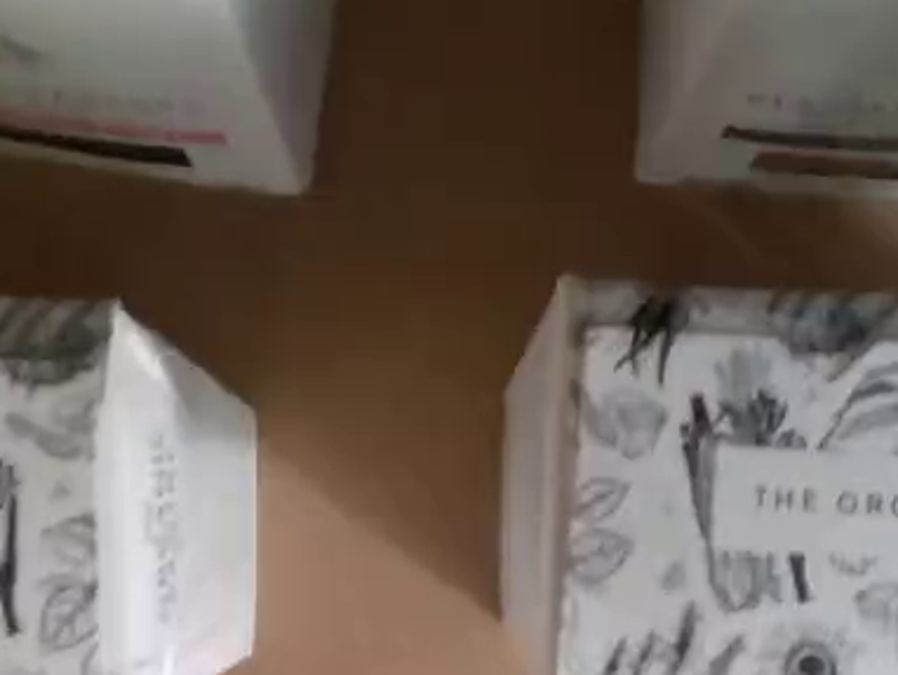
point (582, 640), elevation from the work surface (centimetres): 18.5
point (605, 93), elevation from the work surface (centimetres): 0.0
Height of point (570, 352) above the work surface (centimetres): 18.4
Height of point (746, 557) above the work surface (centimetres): 18.7
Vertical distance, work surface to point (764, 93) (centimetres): 8.9
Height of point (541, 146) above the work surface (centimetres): 0.0
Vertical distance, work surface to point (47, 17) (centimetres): 12.8
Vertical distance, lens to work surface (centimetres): 38.5
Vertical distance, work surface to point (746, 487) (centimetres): 18.8
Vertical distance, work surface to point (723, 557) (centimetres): 18.7
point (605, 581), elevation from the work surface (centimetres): 18.6
